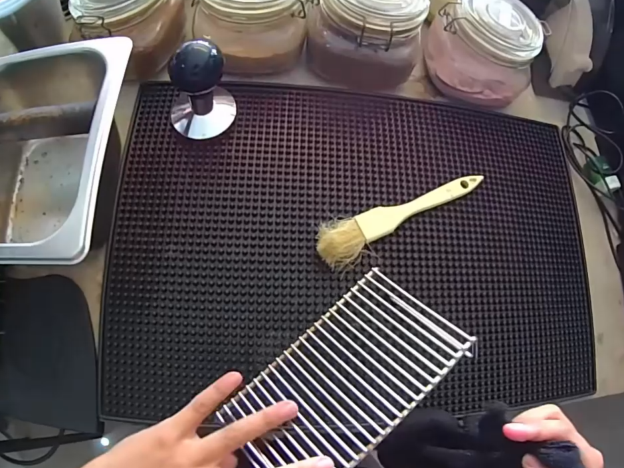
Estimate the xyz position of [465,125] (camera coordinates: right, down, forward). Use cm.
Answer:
(15.3, -11.1, 38.4)

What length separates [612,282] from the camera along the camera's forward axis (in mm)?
356

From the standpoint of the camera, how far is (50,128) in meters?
0.236

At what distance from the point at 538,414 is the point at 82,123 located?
0.343m

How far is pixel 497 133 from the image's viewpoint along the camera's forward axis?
0.387m

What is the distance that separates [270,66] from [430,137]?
164 mm

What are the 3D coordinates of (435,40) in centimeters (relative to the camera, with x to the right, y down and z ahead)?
(12.3, -19.9, 37.4)

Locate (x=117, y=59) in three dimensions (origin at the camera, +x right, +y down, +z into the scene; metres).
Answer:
(-0.139, -0.125, 0.251)

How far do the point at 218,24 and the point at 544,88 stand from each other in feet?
1.232

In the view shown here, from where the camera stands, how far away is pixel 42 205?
0.313 metres

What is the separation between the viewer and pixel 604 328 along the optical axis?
342 millimetres

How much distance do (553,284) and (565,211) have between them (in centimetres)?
8.4

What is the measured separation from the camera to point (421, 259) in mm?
332

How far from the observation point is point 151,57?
32.9 cm

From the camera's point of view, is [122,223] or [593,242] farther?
[593,242]

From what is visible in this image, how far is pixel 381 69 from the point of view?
1.174 feet

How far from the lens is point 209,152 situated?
34.4 cm

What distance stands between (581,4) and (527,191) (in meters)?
0.258

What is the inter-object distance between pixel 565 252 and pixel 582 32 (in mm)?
268
